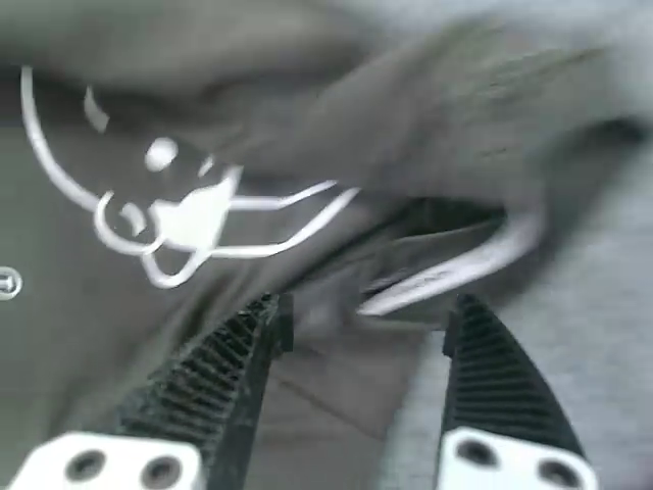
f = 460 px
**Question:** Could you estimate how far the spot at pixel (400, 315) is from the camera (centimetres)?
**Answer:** 19.0 centimetres, roughly.

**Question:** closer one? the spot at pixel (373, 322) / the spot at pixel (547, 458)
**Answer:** The spot at pixel (547, 458) is closest.

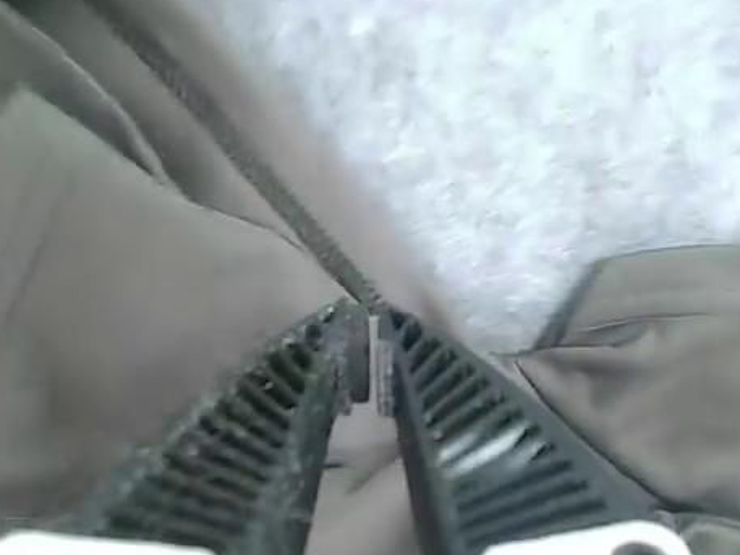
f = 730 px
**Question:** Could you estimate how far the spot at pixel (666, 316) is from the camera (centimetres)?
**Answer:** 19.0 centimetres, roughly.

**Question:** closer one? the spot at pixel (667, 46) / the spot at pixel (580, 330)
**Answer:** The spot at pixel (667, 46) is closest.

